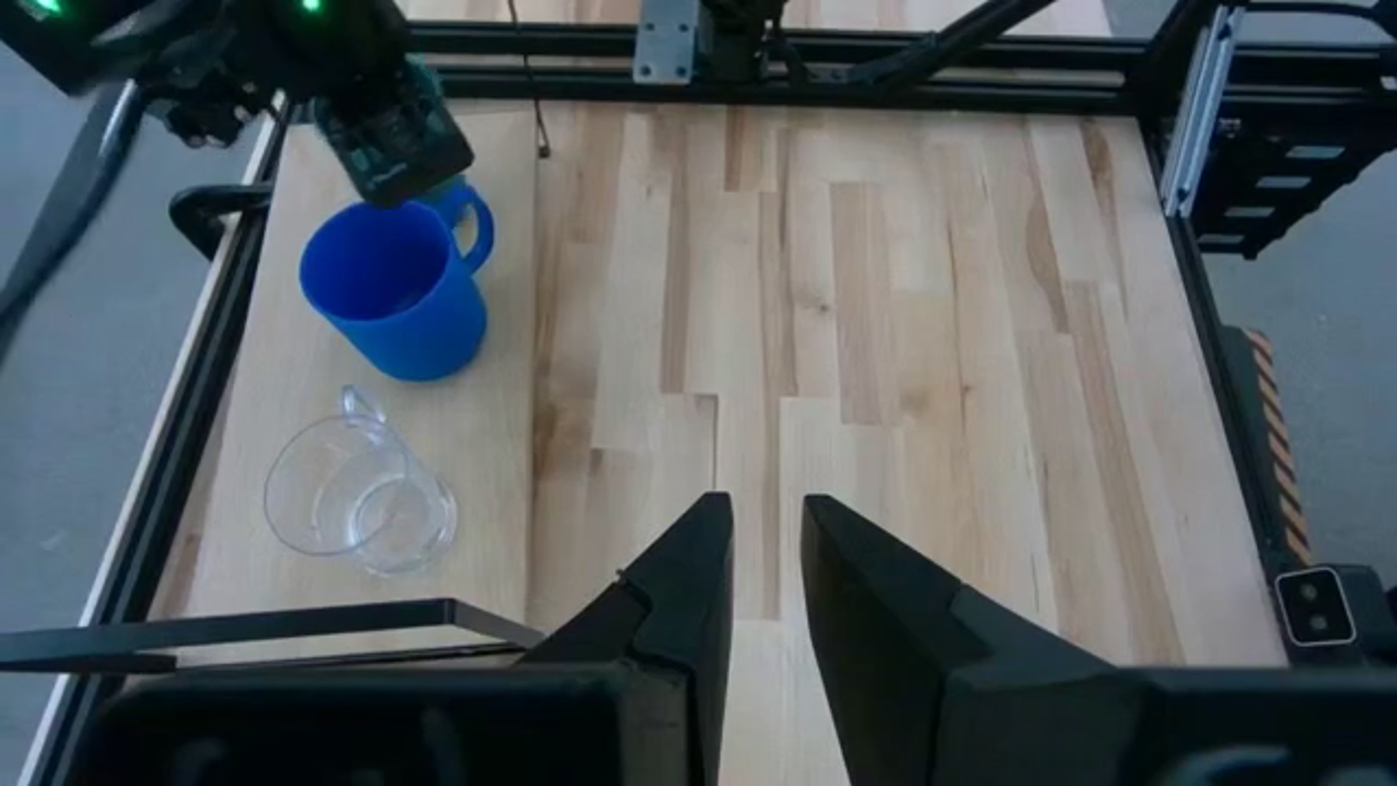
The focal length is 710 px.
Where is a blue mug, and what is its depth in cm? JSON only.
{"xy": [385, 269], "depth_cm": 45.3}
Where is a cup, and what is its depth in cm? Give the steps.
Position in the image: (356, 503)
Endpoints: (308, 553), (410, 451)
Size in pixels = sqrt((410 - 308)^2 + (553 - 451)^2) = 144 px
Physical size ≈ 8.3 cm
Depth = focal length * physical size / size in pixels = 710 * 8.3 / 144 = 40.9 cm
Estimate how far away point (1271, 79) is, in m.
0.620
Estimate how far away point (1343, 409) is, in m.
1.444
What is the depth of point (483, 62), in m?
0.637
